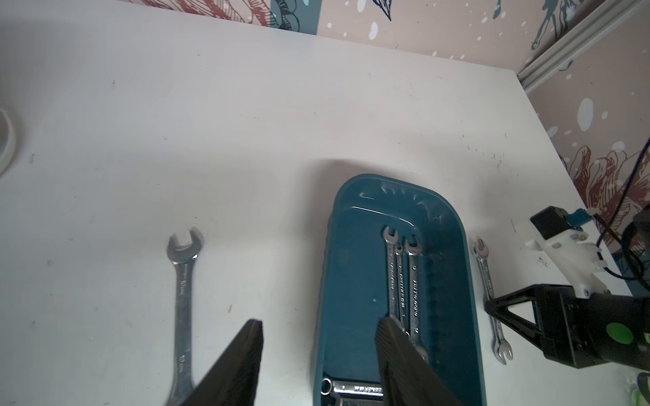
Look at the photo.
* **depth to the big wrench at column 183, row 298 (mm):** 230
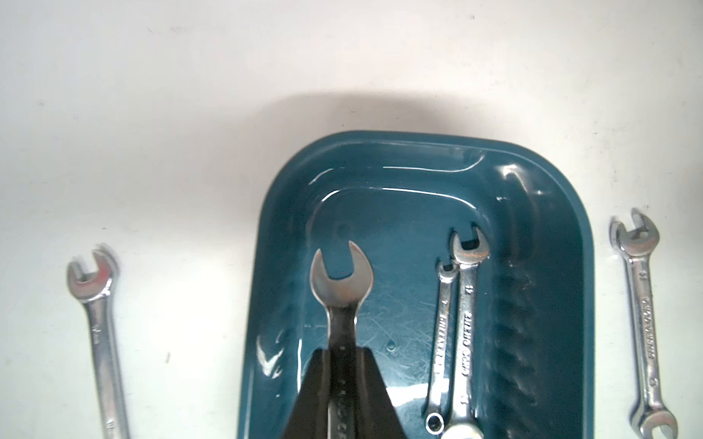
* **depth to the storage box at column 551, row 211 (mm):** 146
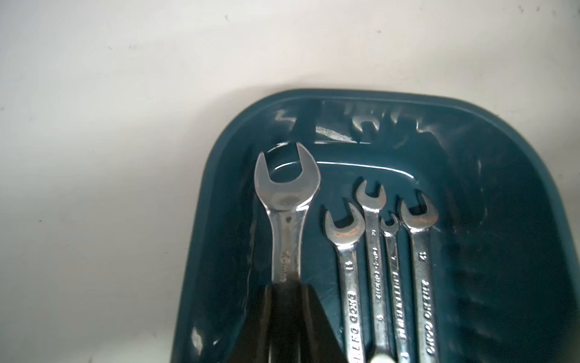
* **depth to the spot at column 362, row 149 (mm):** 147
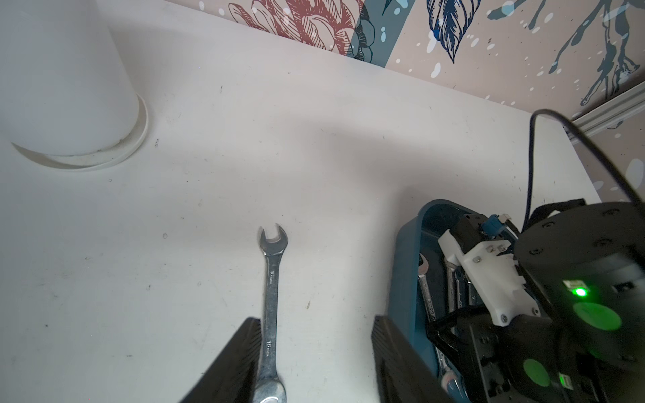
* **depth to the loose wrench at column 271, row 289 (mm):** 247
